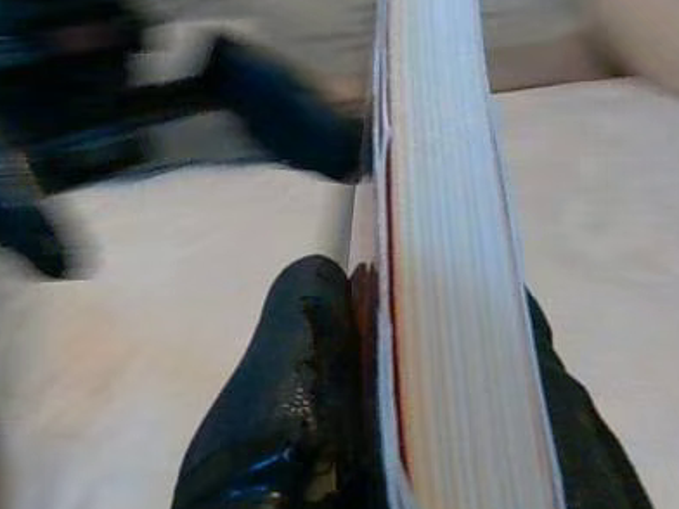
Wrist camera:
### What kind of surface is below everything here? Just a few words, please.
A pale, cream-coloured surface

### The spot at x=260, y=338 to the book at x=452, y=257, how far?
2.3 centimeters

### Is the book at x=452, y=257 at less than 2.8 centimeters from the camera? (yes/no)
No

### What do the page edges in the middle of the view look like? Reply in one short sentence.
They are pale, with fine lines running along their length.

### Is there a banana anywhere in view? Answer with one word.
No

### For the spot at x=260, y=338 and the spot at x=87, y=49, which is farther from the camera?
The spot at x=87, y=49

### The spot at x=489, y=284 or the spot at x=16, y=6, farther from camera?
The spot at x=16, y=6

